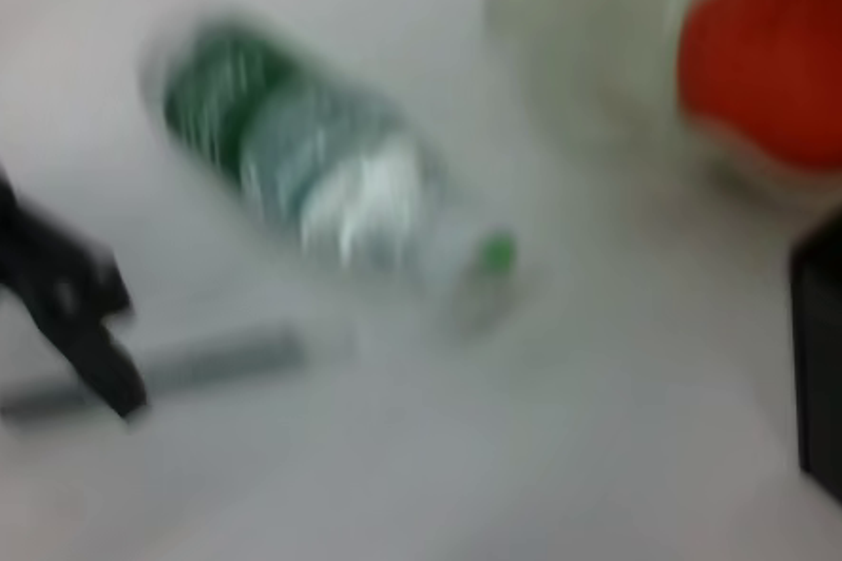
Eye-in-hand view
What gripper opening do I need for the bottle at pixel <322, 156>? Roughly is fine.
2 in
